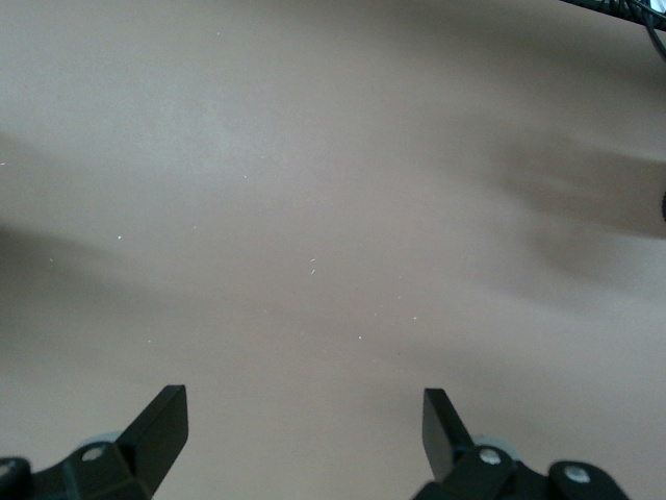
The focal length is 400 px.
Q: The spot at (291, 376): more than 120 cm from the lens or not? (yes/no)
A: No.
Q: From where this photo was taken, how far away is the spot at (231, 202)?
A: 54.1 cm.
Q: i need the depth for the spot at (76, 436)
A: 57.3 cm.
Q: Estimate how far from the lens the spot at (132, 174) is.
A: 54.5 cm.
Q: Let me know whether the spot at (436, 407) is farther from the camera than 8 cm. (yes/no)
A: Yes.
Q: Calculate the distance from the spot at (132, 174) to the spot at (76, 436).
A: 38.5 cm.
Q: Check whether the distance from the camera to the spot at (394, 192) exceeds 100 cm. (yes/no)
A: No.
